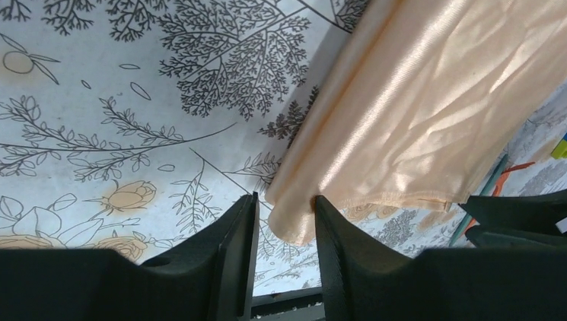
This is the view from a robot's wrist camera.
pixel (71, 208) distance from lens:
0.132 m
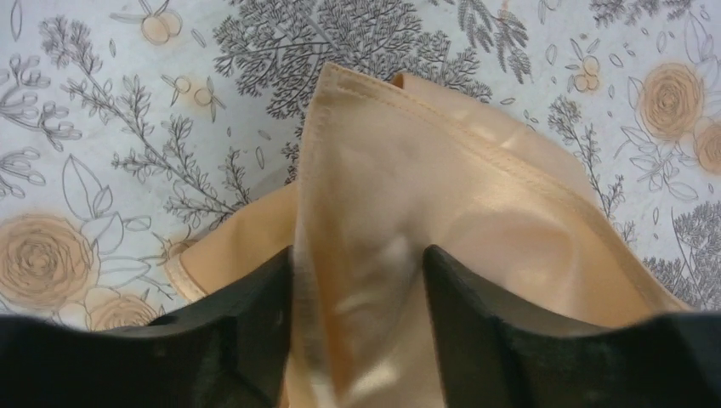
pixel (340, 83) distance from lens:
0.144 m
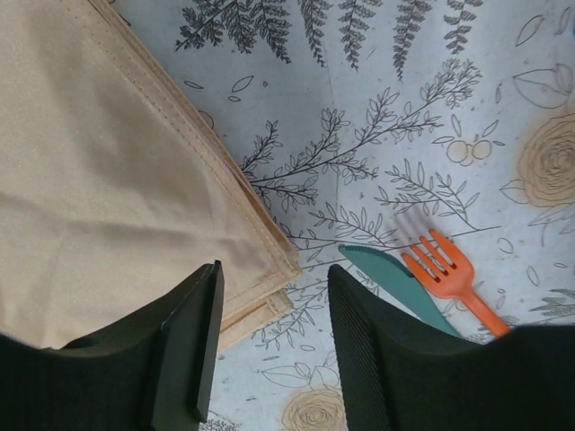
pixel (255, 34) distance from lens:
0.138 m
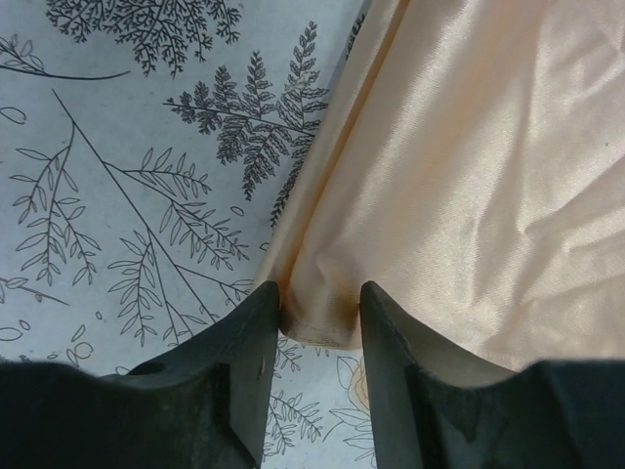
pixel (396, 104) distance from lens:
0.143 m
